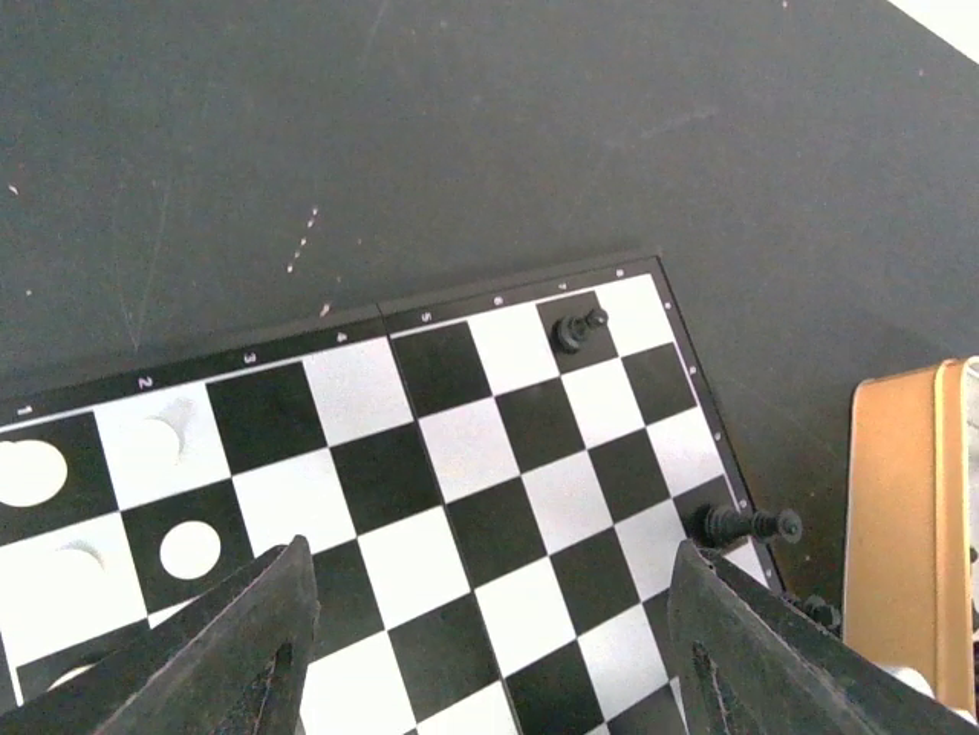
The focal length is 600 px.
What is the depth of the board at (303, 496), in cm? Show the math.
Physical size ≈ 25.9 cm
Endpoints: (54, 496), (748, 496)
Apparent size = 748 − 54 = 694 px
Distance from the camera = focal length × physical size / apparent size = 600 × 25.9 / 694 = 22.4 cm
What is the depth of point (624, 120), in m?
0.316
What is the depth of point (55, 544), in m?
0.166
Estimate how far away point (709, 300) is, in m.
0.308
